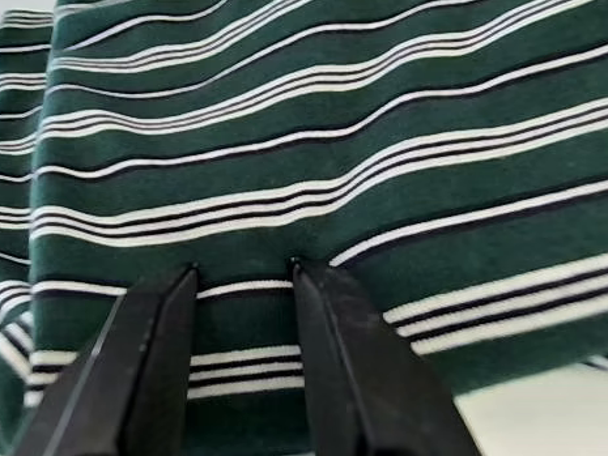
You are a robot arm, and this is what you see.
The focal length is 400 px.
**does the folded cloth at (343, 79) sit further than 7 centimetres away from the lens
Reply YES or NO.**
YES

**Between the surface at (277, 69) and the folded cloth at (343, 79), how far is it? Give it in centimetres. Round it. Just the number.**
2

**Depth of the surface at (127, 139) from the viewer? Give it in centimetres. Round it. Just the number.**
13

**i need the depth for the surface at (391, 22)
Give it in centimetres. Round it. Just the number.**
13

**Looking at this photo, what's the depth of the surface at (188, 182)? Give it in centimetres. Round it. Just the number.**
11

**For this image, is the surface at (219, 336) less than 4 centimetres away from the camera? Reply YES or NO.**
NO

